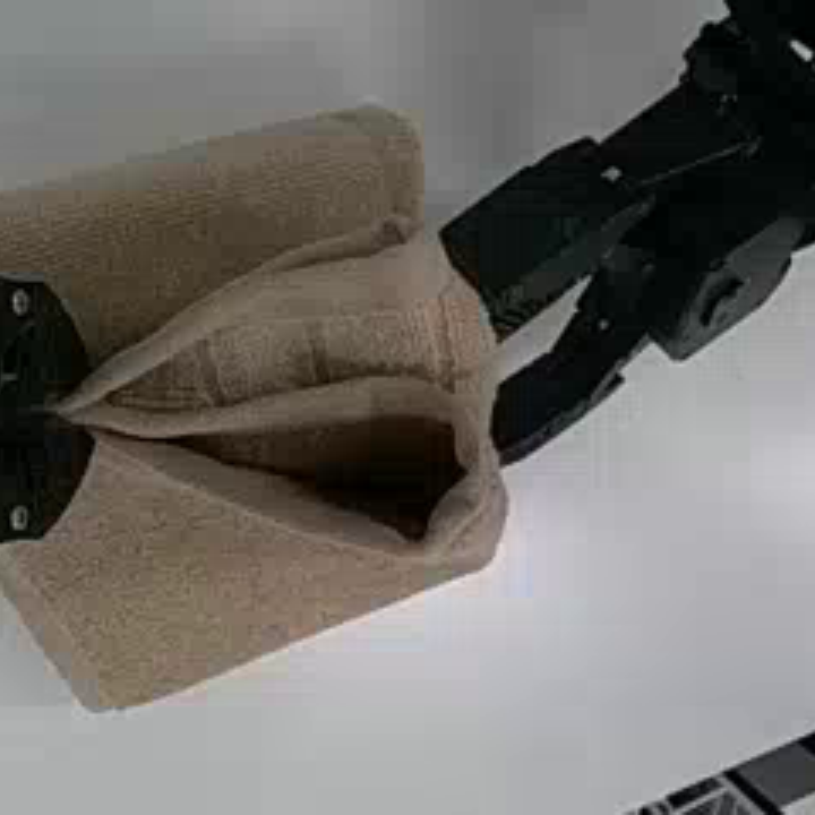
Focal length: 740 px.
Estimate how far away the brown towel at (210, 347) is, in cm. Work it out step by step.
True size ≈ 19.8 cm
Endpoints: (157, 158), (294, 641)
Size in pixels = √((294 − 157)² + (641 − 158)²) = 502 px
Distance = focal length × true size ÷ size in pixels = 740 × 19.8 ÷ 502 = 29.2 cm
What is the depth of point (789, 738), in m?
0.601
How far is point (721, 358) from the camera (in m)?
0.415
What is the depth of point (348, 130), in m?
0.277
